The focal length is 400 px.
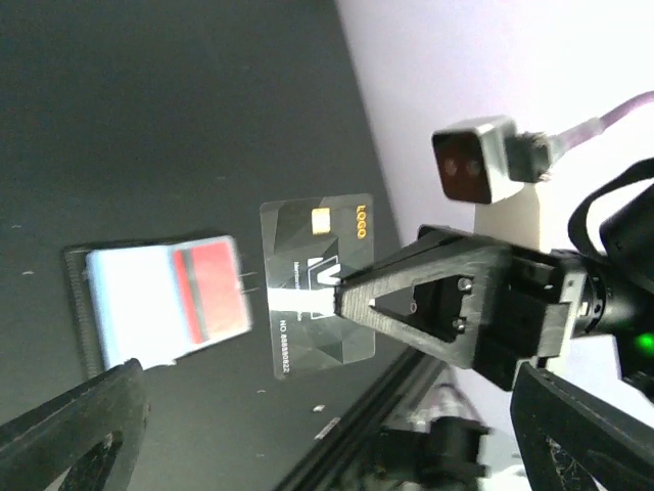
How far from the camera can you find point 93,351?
29.3cm

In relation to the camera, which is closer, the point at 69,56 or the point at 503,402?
the point at 69,56

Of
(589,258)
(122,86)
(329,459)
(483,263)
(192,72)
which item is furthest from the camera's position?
(329,459)

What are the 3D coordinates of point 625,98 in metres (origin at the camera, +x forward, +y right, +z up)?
(0.571, 0.430, 0.216)

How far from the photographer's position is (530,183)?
202mm

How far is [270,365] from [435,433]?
0.227m

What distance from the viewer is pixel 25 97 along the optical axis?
0.942 feet

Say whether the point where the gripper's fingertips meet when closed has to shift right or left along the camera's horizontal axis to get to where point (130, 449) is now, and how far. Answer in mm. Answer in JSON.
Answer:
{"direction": "left", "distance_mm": 44}

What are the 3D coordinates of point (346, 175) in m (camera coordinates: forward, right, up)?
(0.622, 0.030, 0.113)

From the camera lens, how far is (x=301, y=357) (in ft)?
0.658

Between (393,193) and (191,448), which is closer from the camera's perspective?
(191,448)

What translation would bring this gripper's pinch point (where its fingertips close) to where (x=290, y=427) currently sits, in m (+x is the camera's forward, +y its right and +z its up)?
(0.339, -0.041, -0.161)

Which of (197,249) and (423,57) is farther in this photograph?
(423,57)

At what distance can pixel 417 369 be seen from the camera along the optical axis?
2.217 ft

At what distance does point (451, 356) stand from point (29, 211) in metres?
0.293

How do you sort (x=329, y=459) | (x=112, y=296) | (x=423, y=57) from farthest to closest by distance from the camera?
(x=423, y=57)
(x=329, y=459)
(x=112, y=296)

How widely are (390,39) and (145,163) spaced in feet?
1.841

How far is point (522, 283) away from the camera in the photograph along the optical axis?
0.200 metres

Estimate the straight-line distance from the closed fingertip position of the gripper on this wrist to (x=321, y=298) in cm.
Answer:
10.2

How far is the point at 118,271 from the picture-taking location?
31.3 cm

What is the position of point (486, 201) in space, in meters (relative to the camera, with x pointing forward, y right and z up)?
(0.211, 0.084, 0.025)

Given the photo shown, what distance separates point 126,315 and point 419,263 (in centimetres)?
23.6

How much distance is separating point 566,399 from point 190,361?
0.334 meters

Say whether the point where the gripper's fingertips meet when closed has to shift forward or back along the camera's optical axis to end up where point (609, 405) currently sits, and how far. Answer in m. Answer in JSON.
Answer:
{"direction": "back", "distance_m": 0.025}

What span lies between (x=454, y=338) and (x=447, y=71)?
617mm

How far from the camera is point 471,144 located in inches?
8.05

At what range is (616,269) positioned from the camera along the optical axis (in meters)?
0.223
